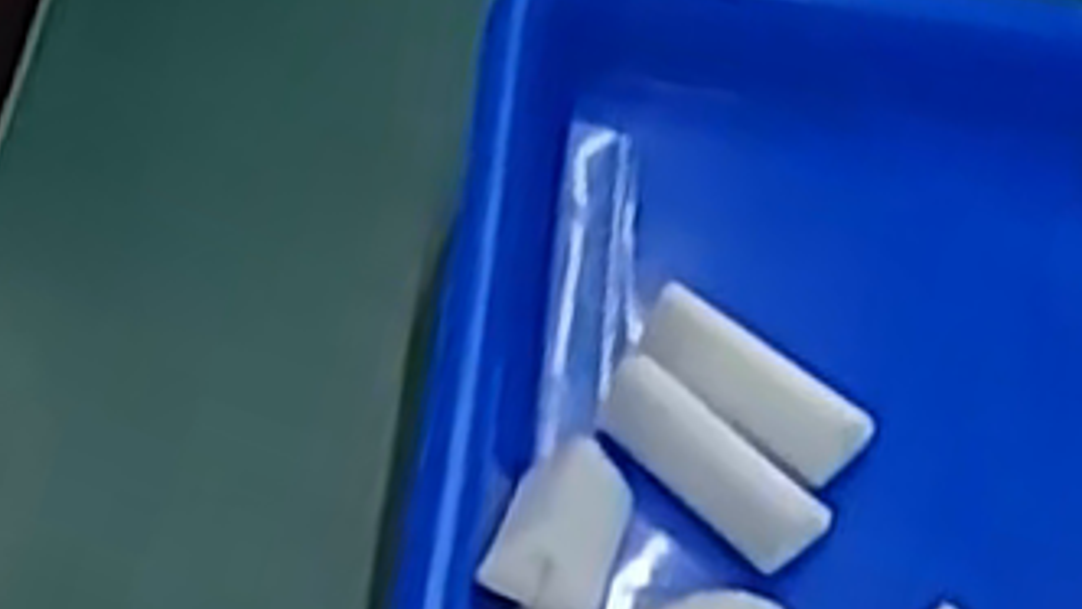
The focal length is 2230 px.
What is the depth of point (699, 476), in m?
0.406
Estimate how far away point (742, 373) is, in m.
0.417
